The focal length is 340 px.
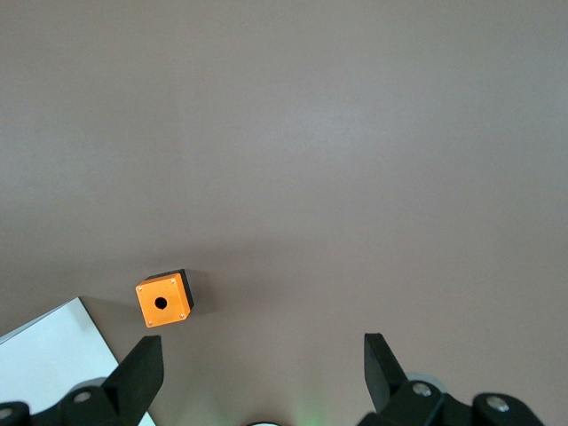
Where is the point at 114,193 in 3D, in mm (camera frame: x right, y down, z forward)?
(-320, -40, 638)

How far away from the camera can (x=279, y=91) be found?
2.043ft

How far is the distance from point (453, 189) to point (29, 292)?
0.83m

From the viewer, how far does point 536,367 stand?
0.70 meters

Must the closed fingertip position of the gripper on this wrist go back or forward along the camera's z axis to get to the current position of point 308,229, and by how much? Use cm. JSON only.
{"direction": "forward", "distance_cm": 49.0}

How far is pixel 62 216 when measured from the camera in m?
0.64

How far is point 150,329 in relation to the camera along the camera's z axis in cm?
67.0

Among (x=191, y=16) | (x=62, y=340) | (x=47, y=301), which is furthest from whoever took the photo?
(x=47, y=301)

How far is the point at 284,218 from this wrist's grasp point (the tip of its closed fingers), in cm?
48.9

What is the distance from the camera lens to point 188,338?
26.54 inches

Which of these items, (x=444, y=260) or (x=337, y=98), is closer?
(x=337, y=98)

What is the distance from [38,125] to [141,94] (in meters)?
0.20

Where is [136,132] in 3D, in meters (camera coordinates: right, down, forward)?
(-0.275, -0.150, 0.626)

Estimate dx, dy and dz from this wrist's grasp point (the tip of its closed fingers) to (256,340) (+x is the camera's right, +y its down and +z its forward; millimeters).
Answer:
(-47, 189, 514)

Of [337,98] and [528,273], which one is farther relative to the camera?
[528,273]

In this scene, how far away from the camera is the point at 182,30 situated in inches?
23.89

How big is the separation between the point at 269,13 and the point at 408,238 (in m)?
0.49

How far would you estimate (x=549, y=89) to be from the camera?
0.63 meters

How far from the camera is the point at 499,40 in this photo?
620 millimetres

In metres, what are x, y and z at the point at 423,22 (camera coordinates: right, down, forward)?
(0.248, -0.346, 0.614)

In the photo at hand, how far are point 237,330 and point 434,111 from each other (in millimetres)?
561

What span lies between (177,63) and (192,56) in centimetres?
2.9

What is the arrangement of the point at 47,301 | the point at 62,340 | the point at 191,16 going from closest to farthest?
the point at 62,340 → the point at 191,16 → the point at 47,301

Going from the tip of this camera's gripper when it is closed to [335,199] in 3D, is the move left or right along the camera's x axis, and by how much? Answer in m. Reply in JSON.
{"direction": "right", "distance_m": 0.104}

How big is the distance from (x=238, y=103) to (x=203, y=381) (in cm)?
54.6

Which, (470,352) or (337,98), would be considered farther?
(470,352)

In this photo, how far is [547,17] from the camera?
616mm
